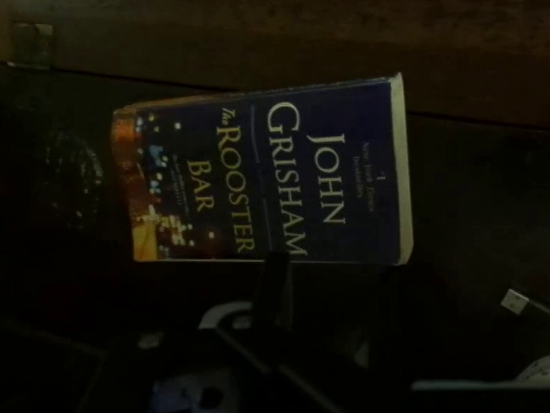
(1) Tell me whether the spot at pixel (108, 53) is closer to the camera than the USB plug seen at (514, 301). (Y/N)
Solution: N
